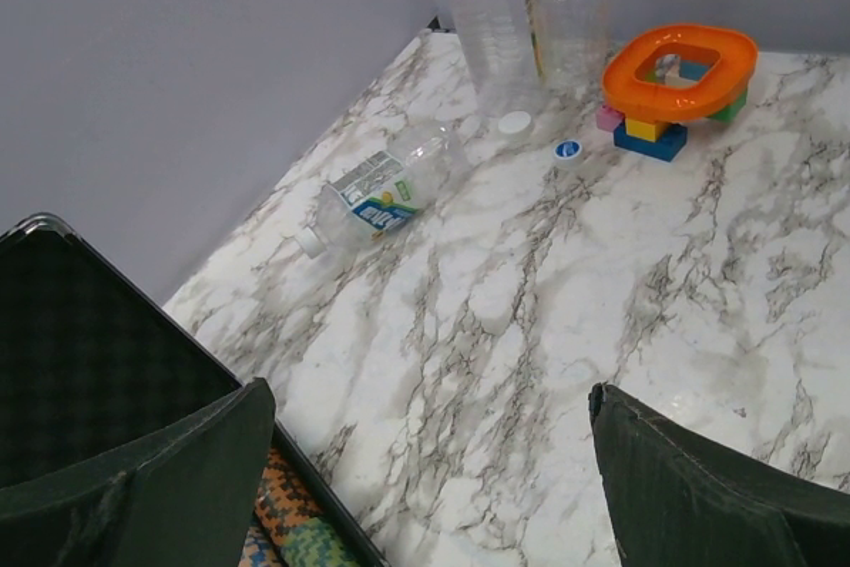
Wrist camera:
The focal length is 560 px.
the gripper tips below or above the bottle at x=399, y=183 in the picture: Below
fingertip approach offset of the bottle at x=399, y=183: 39.1 cm
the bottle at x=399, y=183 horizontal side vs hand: Left
